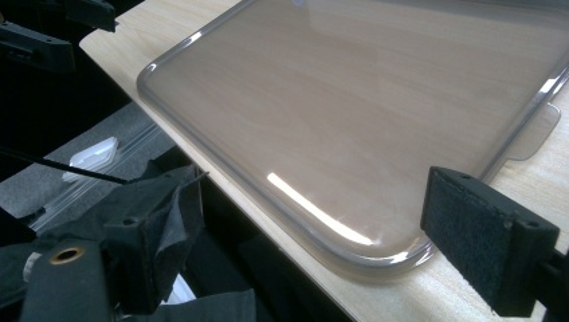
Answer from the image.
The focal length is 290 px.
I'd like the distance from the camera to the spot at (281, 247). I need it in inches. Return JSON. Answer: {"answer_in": 6}
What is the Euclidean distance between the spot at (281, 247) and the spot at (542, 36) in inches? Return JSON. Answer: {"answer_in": 9}
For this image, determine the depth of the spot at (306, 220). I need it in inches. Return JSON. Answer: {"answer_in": 6}
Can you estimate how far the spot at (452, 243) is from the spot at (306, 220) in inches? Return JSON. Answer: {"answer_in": 3}
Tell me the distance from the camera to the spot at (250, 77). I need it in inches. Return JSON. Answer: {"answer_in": 10}
